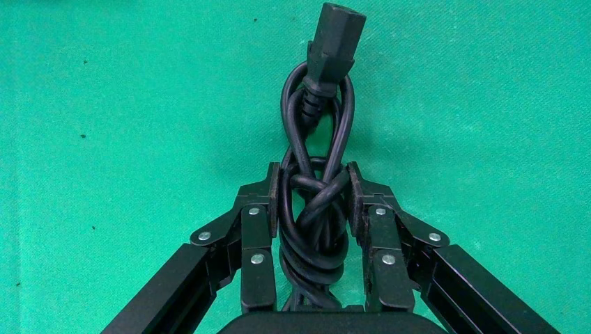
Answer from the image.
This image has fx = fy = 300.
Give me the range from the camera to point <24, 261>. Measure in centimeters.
19.6 centimetres

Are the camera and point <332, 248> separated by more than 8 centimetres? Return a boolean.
True

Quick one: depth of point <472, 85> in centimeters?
16.6 centimetres

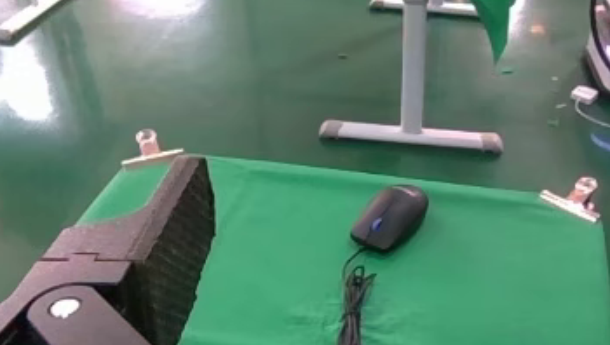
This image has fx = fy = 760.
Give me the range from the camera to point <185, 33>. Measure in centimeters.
312.3 centimetres

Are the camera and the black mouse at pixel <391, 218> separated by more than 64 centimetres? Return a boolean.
True

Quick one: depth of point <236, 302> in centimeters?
78.6 centimetres

